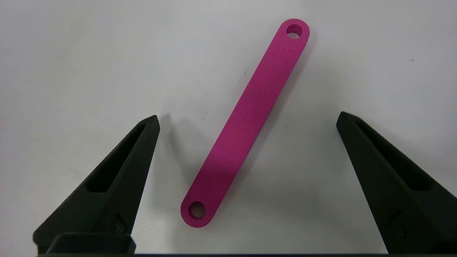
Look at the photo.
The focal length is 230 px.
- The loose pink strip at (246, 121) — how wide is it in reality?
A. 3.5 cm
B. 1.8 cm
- B. 1.8 cm
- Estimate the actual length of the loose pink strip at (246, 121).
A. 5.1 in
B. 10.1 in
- A. 5.1 in
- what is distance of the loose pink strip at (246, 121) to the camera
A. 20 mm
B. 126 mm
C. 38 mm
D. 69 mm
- B. 126 mm
